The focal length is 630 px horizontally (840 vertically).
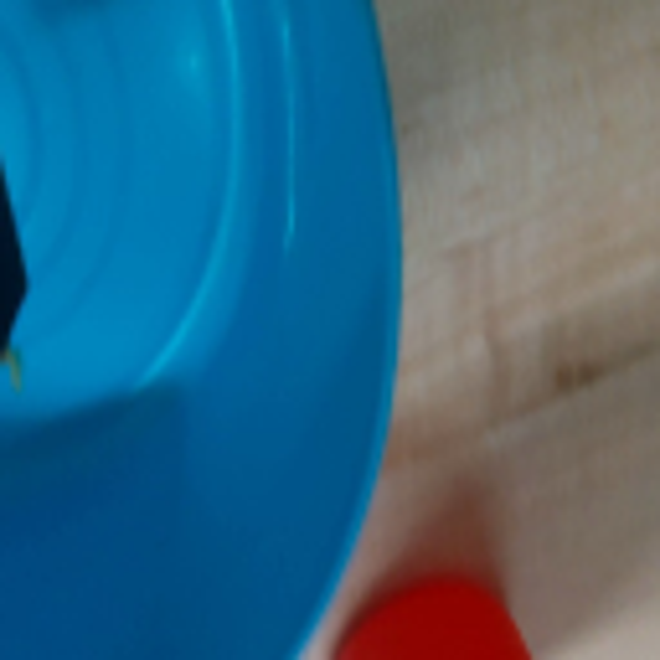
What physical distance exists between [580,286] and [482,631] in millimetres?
65

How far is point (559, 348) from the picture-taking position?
14.2 cm

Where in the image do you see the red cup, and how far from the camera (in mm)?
(425,621), 151 mm

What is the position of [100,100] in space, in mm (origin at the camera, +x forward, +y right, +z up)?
(110, -39, 29)

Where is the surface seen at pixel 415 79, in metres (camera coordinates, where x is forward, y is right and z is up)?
(0.113, 0.015, 0.033)

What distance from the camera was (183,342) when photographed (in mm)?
123

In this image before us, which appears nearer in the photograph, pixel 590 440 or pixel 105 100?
pixel 105 100

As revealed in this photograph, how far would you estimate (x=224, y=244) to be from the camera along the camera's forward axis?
11.8cm

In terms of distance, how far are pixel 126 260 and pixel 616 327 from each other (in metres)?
0.105

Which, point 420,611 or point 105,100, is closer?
point 105,100

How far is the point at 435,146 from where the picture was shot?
0.119m

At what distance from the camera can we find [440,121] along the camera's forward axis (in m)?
0.117

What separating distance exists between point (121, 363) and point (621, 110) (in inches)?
4.06

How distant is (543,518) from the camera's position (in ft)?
0.532

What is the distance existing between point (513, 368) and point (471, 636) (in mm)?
49

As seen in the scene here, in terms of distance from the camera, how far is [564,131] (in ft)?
0.402

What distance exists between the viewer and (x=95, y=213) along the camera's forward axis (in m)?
0.117

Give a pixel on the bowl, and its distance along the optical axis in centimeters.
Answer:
[183,311], 12.2 centimeters
